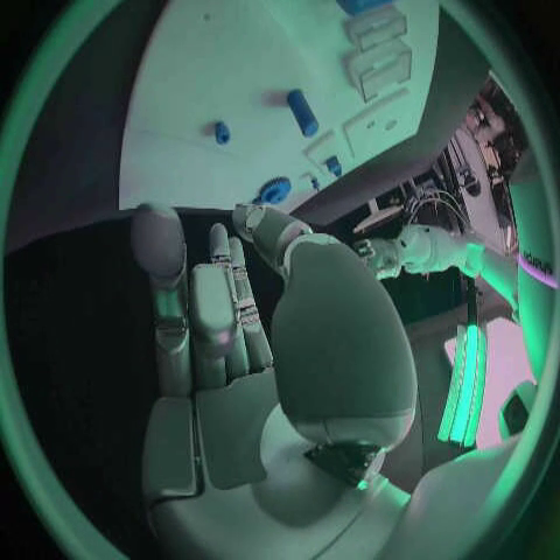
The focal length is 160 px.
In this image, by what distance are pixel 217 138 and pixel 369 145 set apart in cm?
26.9

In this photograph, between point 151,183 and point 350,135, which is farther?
point 350,135

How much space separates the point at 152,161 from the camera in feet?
0.352

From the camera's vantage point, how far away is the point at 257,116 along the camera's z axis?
0.405ft

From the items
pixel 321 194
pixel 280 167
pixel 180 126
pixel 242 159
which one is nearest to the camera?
pixel 180 126

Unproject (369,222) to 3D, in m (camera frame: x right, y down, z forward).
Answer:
(0.981, -0.476, 1.462)

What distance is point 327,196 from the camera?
424mm

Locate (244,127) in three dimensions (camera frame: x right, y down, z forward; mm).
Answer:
(-32, -122, 131)

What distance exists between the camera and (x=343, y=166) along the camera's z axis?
0.909 feet

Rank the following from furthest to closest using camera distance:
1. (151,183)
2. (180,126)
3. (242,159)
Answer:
(242,159)
(151,183)
(180,126)

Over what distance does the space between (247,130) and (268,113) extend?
0.026 m

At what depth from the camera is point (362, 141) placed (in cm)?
20.7

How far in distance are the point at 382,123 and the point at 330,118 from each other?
9.8cm

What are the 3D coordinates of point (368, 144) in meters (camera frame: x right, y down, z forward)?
(0.165, -0.193, 0.217)

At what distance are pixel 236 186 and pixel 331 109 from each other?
0.158 m

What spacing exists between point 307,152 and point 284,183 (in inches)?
2.43

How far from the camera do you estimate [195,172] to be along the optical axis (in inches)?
6.06

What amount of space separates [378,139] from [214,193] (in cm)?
29.3

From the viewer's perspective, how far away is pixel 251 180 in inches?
8.83

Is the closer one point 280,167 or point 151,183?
point 151,183

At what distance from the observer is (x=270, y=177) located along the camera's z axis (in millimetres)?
239

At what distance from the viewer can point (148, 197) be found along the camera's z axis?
144 mm

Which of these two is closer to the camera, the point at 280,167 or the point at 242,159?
the point at 242,159
